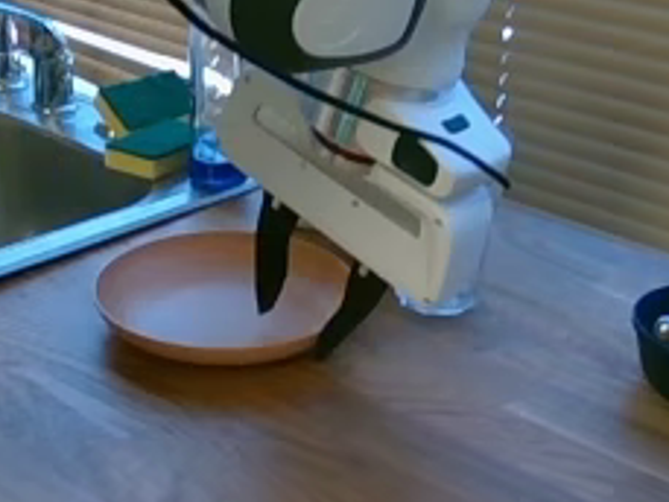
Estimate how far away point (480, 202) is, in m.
0.660
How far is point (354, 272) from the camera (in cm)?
73.0
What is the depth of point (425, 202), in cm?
64.9
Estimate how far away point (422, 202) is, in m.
0.651
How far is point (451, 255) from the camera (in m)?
0.656
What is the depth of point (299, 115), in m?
0.705
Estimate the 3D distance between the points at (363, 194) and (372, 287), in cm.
6.2
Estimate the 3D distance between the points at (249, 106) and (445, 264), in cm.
17.1
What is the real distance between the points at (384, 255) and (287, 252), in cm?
10.5
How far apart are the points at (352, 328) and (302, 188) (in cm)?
9.9
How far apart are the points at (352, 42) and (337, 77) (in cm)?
7.3
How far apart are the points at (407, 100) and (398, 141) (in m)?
0.022
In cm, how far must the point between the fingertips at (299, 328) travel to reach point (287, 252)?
5.5
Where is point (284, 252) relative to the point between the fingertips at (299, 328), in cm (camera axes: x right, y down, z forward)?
-1.1, -5.0, -2.1
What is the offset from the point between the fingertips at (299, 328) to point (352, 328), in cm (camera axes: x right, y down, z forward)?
3.2, 0.3, -4.6
